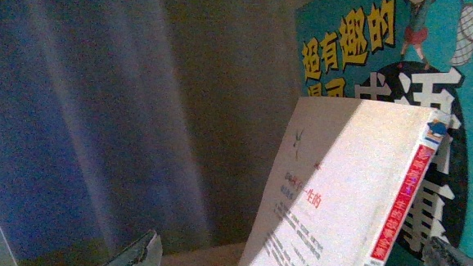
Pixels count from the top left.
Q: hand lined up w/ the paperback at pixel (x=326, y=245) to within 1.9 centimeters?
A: nope
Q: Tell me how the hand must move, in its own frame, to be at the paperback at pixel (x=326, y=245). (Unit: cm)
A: 2 centimeters to the right, 4 centimeters down, 4 centimeters forward
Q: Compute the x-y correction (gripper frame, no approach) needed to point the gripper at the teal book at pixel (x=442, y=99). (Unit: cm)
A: 6 centimeters to the right, 3 centimeters up
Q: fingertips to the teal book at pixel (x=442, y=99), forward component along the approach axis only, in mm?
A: 46 millimeters
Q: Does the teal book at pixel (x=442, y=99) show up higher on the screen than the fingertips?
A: yep
